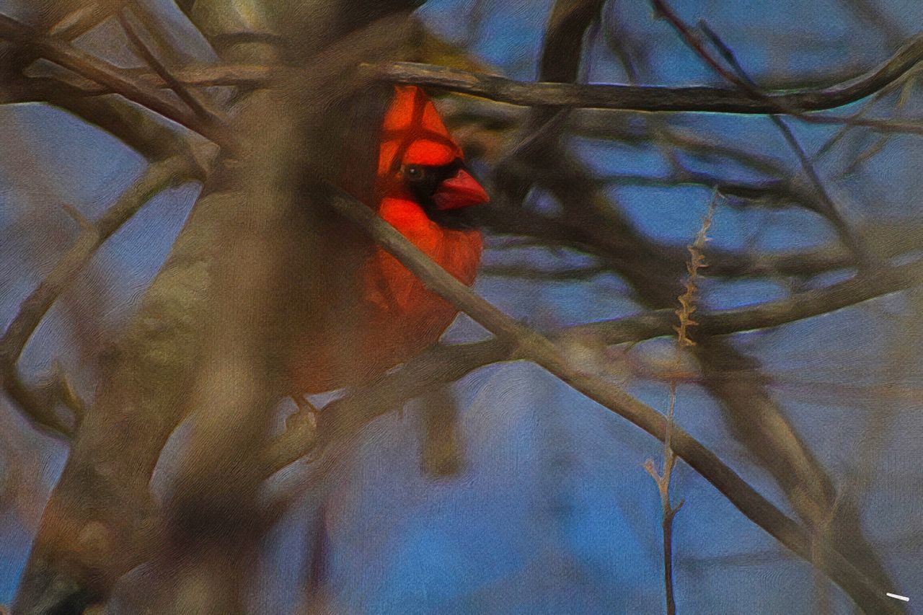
From the viewpoint of this photo, the red cardinal bird is 20.1 inches away.
